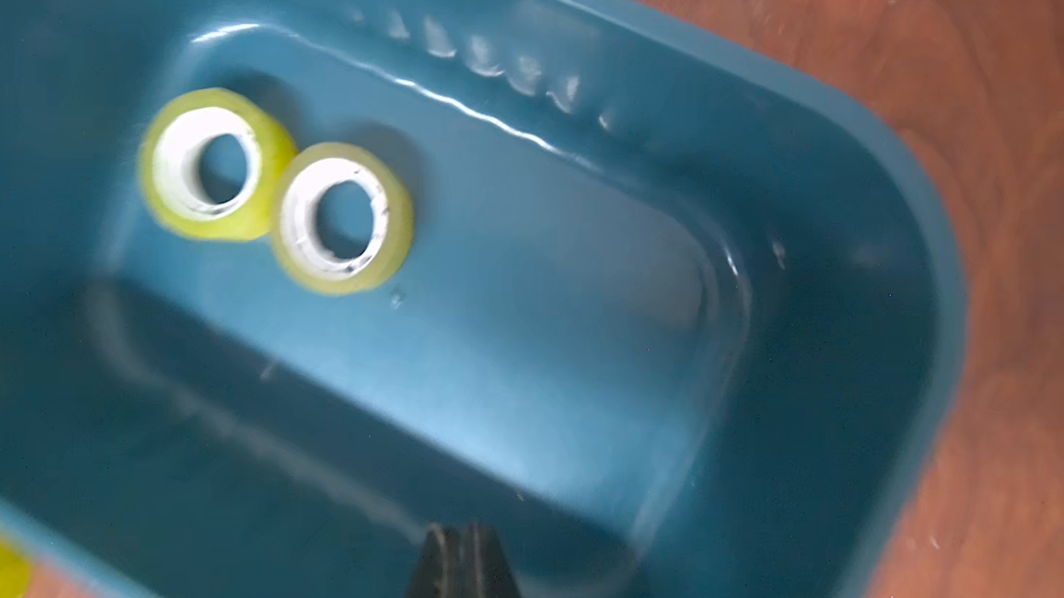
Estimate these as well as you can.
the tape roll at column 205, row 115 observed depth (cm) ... 16.4
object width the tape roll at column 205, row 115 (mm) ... 47
